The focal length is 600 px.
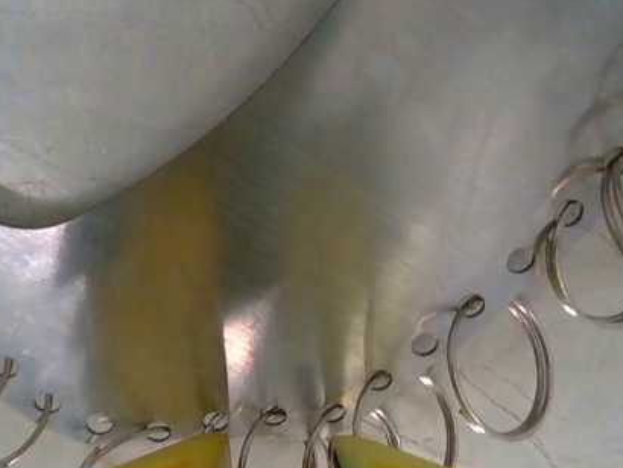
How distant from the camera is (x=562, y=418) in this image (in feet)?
0.375

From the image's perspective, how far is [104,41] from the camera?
0.249 ft

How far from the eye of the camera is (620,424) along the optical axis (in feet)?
0.384

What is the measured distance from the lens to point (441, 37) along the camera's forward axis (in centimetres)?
8.2

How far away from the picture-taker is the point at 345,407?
0.105 m

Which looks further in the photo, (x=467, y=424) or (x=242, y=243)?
(x=467, y=424)

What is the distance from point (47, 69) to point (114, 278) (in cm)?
3.2

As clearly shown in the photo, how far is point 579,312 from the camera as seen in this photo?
104 mm

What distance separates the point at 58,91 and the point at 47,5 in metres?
0.011

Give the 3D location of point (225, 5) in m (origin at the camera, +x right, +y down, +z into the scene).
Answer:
(-0.011, -0.029, 0.076)

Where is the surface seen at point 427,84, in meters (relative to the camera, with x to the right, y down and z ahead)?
(0.016, -0.021, 0.084)

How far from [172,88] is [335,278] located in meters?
0.038

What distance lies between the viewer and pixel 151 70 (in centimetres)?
7.8

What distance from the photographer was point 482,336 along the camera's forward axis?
10.4 centimetres

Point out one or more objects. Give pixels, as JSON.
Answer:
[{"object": "brushed grey metal keyring", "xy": [477, 102]}]

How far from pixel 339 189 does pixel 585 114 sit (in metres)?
0.037

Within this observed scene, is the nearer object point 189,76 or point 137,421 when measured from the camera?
point 189,76
